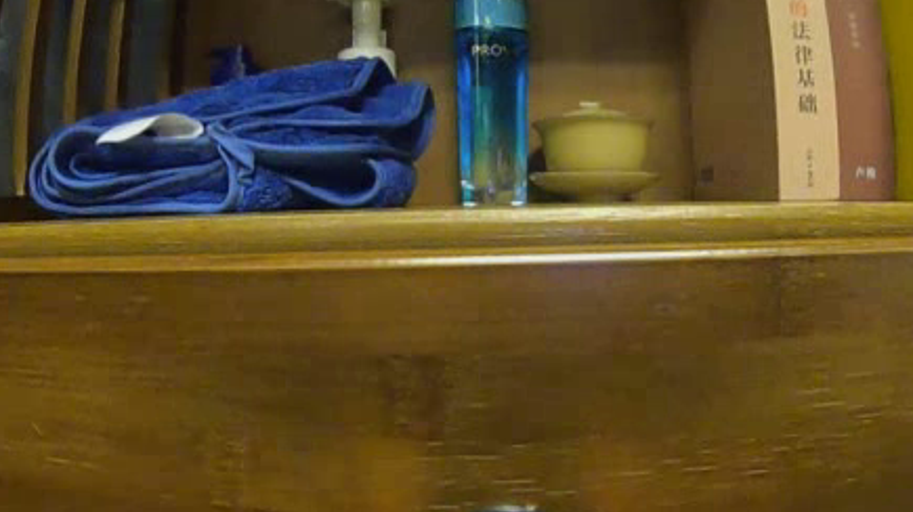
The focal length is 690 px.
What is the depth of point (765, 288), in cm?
17.2
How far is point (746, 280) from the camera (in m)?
0.173
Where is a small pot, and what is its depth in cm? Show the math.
Pixel: (595, 139)
Opposite edges: (542, 137), (647, 137)
Size in pixels = 647 - 542 = 105 px
Real size ≈ 7.3 cm
Distance = focal length × real size / size in pixels = 690 × 7.3 / 105 = 48.0 cm
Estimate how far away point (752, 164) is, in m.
0.412
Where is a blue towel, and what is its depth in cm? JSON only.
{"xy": [305, 135], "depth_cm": 29.1}
